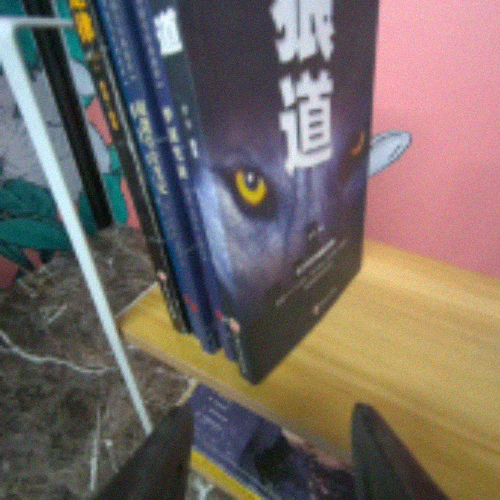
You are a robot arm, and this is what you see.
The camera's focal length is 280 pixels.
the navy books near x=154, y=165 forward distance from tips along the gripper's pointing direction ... 6.8 cm.
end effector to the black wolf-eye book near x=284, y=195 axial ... 8.3 cm.
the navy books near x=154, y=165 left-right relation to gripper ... Left.
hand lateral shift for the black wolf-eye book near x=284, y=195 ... Right by 1.0 cm.
